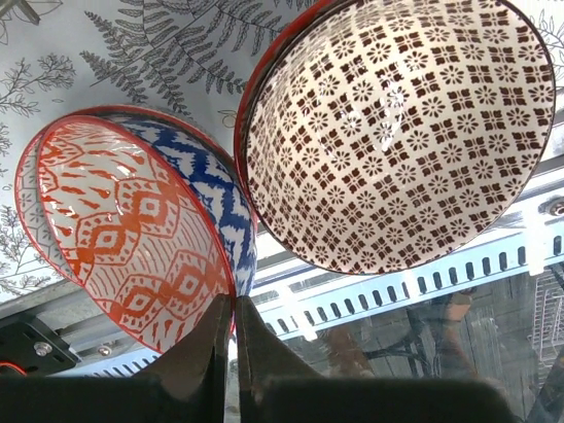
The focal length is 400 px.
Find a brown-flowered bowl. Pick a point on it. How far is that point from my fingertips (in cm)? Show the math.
Where the fingertips would meet: pixel (230, 303), depth ≈ 14.9 cm
Brown-flowered bowl: pixel (397, 131), depth ≈ 19.4 cm
Forward = object depth - fingertip depth = 19.4 - 14.9 = 4.5 cm
Right of the fingertips ≈ 8.1 cm
Down from the fingertips ≈ -7.8 cm
Total distance = sqrt(forward^2 + right^2 + down^2) = sqrt(4.5^2 + 8.1^2 + (-7.8)^2) = 12.1 cm
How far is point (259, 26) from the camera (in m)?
0.19
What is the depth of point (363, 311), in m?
0.31
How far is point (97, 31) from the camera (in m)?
0.19
